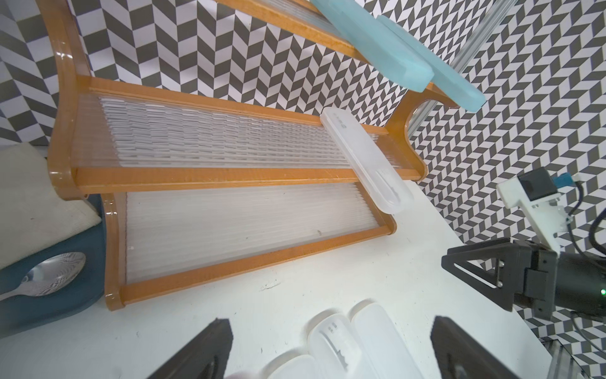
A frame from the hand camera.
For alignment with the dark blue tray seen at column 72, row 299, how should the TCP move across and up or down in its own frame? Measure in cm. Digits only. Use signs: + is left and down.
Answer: [27.4, 10.7]
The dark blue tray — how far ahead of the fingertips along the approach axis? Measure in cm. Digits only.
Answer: 10.2
